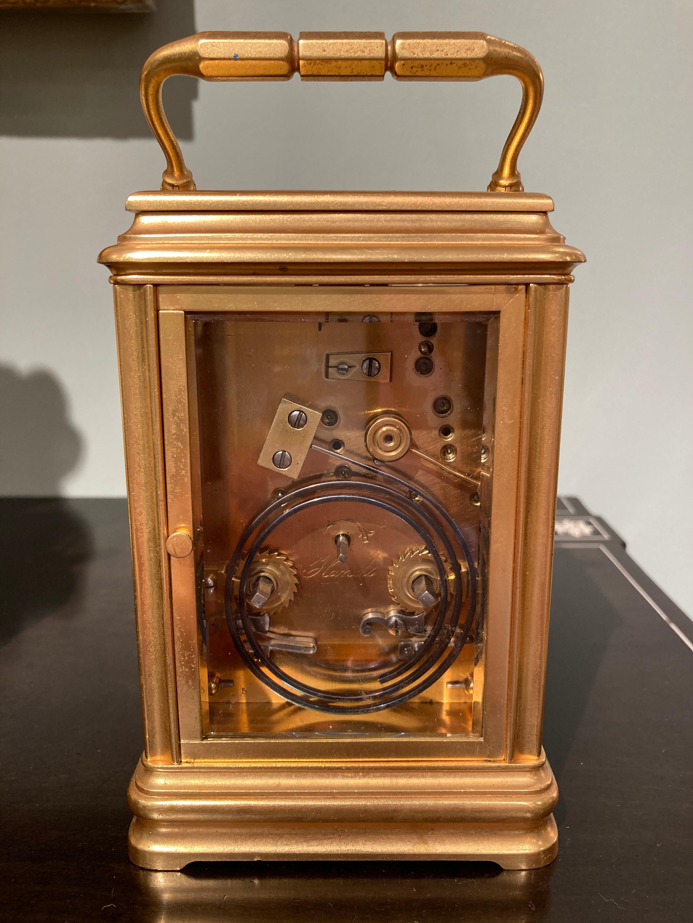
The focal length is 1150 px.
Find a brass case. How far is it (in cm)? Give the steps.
Pixel: (163, 505)
Edge pixels: (312, 33), (345, 854)
Size in the image = sqrt((345 - 312)^2 + (854 - 33)^2) = 822 px
Physical size: about 18.3 cm
Distance from the camera = focal length * physical size / size in the image = 1150 * 18.3 / 822 = 25.6 cm
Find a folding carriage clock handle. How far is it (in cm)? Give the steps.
Pixel: (342, 68)
Edge pixels: (142, 74), (541, 77)
Size in the image = sqrt((541 - 142)^2 + (77 - 74)^2) = 399 px
Physical size: about 8.5 cm
Distance from the camera = focal length * physical size / size in the image = 1150 * 8.5 / 399 = 24.5 cm
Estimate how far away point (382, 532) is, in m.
0.271
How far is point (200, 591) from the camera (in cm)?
26.2
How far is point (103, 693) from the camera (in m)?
0.331
